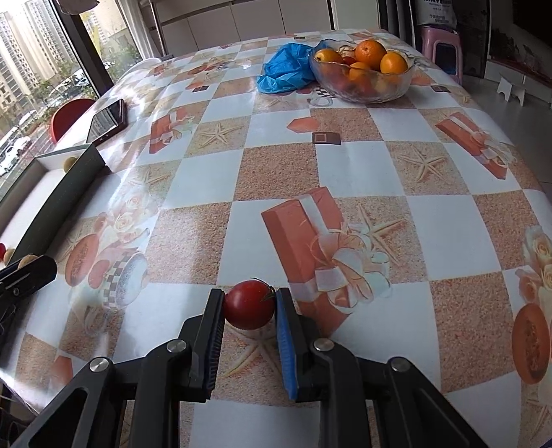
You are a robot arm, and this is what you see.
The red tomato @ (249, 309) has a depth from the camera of 104 mm.
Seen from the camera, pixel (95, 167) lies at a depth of 251 mm.
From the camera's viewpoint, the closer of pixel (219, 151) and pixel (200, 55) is pixel (219, 151).
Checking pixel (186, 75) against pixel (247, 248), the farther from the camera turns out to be pixel (186, 75).
